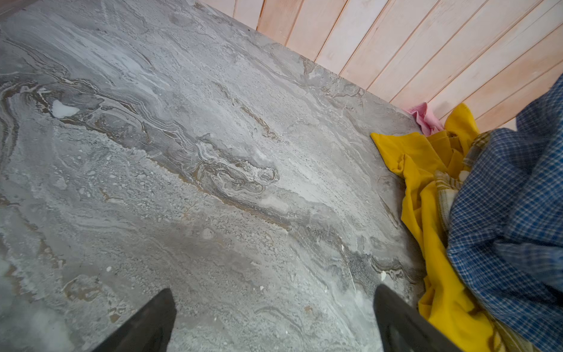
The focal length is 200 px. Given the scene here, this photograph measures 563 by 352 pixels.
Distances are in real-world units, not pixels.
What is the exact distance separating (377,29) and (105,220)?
49.8cm

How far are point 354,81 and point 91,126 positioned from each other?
1.562 feet

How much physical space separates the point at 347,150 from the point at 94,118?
12.71 inches

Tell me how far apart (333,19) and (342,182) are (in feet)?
0.985

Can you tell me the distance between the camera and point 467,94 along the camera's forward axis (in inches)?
18.63

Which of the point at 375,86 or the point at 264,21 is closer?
the point at 264,21

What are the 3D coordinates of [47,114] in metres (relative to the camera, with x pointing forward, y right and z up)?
(0.179, -0.217, 0.053)

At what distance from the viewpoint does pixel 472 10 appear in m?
0.367

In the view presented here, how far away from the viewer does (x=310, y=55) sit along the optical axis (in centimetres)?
43.9

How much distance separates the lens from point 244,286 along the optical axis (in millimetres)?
179

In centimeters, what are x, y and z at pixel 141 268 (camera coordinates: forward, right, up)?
(15.5, -11.3, -7.0)

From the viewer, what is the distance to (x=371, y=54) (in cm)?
42.9

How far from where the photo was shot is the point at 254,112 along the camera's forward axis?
0.287 metres

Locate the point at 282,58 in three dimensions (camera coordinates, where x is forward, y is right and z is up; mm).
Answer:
(380, 0, 202)

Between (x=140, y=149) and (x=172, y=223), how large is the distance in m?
0.081

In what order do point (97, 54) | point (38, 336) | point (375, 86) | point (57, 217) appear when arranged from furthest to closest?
point (375, 86)
point (97, 54)
point (57, 217)
point (38, 336)

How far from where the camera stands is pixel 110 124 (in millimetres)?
199

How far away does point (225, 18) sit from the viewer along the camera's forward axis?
369 millimetres

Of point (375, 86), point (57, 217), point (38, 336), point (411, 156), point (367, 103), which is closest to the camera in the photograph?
point (38, 336)

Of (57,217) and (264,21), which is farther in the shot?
(264,21)

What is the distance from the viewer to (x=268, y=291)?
0.186 m

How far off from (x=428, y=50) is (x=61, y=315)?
613 mm

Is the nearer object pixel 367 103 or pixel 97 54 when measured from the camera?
pixel 97 54
